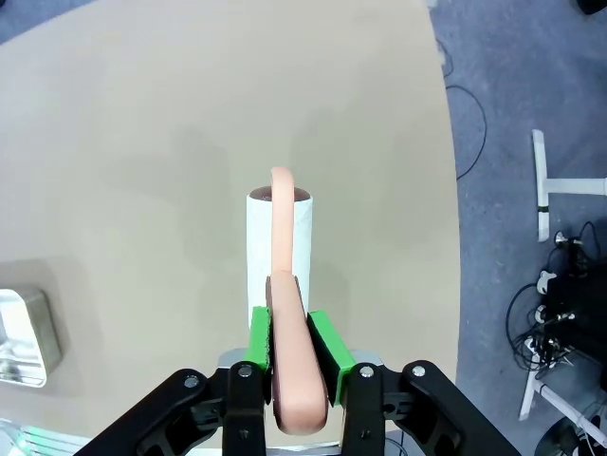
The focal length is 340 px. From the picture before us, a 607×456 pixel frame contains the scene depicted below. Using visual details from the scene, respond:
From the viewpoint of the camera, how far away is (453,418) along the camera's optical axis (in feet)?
0.26

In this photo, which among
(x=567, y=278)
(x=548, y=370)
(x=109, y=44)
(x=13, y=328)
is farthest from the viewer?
(x=548, y=370)

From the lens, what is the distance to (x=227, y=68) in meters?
0.34

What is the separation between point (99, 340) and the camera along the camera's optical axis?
1.189 ft

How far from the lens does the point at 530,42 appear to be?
3.588ft

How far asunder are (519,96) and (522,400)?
1.37 m

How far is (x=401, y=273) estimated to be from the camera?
369 mm

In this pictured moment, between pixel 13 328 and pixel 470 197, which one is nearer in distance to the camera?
pixel 13 328

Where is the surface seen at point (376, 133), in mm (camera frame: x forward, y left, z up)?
(351, -76, 106)

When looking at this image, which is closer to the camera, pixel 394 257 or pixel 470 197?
pixel 394 257

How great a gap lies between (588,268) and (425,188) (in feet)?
4.32

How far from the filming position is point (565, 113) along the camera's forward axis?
3.733 feet

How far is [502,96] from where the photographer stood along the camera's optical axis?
3.668 feet

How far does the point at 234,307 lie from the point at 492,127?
1.20 metres

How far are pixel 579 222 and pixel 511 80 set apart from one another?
69.8cm

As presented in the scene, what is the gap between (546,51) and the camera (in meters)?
1.10

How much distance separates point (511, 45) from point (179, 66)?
138.9 centimetres

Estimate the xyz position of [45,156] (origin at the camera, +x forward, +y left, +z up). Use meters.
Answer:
(0.334, 0.321, 0.096)

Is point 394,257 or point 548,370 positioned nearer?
point 394,257

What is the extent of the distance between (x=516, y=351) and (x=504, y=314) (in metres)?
0.21

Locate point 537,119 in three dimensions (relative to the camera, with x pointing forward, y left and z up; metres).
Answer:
(1.135, -0.957, 0.470)

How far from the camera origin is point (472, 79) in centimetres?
110.6

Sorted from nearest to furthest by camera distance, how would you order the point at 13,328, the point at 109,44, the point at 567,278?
the point at 109,44 < the point at 13,328 < the point at 567,278
